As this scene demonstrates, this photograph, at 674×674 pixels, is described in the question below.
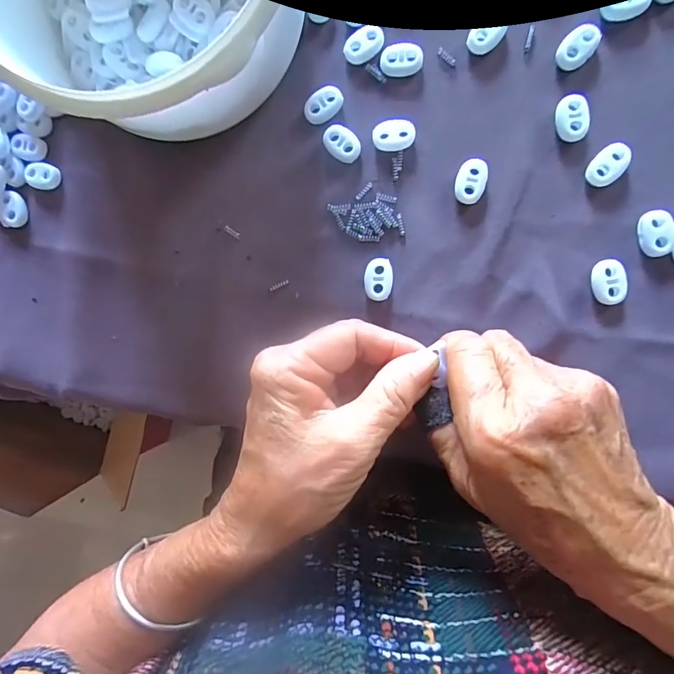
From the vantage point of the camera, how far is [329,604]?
0.620 ft

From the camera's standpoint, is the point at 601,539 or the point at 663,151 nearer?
the point at 601,539

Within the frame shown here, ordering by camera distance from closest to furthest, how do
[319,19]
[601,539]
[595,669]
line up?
[601,539] < [595,669] < [319,19]

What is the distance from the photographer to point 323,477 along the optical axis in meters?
0.169

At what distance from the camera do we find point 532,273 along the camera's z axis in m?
0.221

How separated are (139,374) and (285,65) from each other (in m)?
0.198

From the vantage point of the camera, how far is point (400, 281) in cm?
23.2

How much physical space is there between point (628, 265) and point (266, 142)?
20.4cm

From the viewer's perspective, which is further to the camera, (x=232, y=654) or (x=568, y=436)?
(x=232, y=654)

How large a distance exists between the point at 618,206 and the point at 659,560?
0.163 metres

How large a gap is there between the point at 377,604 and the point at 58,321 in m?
0.242

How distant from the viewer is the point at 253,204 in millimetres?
240

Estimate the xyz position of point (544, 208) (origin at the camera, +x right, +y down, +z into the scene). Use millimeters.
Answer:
(109, -67, 222)

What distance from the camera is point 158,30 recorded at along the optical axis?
0.701ft

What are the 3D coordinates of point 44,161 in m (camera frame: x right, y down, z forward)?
(-0.179, -0.107, 0.259)

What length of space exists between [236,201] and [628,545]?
24.3 centimetres

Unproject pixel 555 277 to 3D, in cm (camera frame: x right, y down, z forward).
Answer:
(11.3, -3.1, 21.9)

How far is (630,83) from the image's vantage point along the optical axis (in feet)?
0.698

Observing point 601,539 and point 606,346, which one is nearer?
point 601,539

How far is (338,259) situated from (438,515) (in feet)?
0.544

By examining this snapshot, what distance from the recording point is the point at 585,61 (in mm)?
214

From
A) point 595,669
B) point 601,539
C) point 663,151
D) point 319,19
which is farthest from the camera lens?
point 319,19

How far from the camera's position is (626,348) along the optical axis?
0.718ft
